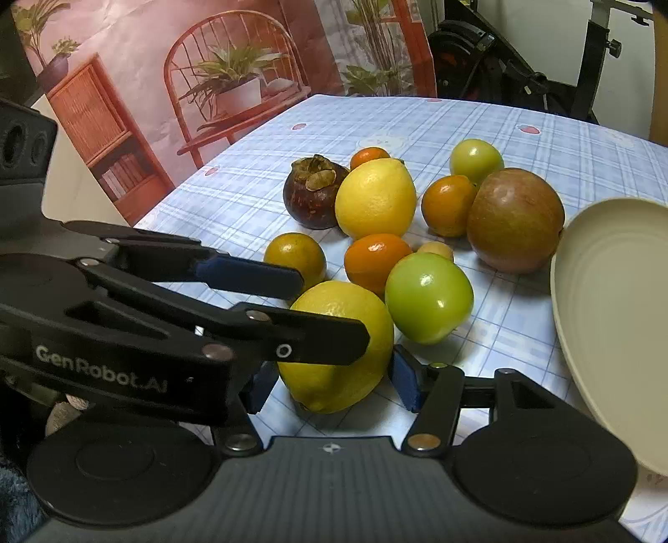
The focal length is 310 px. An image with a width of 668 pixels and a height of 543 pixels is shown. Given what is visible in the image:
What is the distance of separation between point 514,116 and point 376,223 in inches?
11.31

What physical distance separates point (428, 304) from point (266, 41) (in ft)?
2.993

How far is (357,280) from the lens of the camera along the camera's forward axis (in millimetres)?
196

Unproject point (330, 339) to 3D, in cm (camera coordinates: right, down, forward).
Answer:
(-0.1, 2.2, 11.1)

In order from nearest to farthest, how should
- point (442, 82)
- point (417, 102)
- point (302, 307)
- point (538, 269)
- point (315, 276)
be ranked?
point (302, 307), point (538, 269), point (315, 276), point (417, 102), point (442, 82)

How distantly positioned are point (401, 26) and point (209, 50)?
0.625 meters

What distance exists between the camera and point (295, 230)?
26.6 cm

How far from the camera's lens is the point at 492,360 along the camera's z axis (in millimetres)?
149

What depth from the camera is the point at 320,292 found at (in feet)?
0.457

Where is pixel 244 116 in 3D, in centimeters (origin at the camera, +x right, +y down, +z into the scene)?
(-26.2, -48.1, 82.1)

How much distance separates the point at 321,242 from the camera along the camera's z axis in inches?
9.71

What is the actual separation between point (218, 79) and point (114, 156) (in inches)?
14.69

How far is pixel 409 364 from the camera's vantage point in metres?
0.112

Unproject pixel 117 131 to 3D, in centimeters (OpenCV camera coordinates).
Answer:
(-60.7, -41.3, 65.5)

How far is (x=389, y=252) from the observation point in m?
0.187

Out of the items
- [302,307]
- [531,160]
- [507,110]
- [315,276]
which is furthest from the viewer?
[507,110]

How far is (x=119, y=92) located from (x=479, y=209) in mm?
922

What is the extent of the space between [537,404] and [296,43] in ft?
3.269

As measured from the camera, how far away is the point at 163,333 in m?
0.067

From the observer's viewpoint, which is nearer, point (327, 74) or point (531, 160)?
point (531, 160)

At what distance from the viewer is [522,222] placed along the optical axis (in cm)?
14.5

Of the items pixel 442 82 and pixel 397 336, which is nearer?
pixel 397 336

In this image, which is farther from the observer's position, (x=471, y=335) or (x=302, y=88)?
(x=302, y=88)
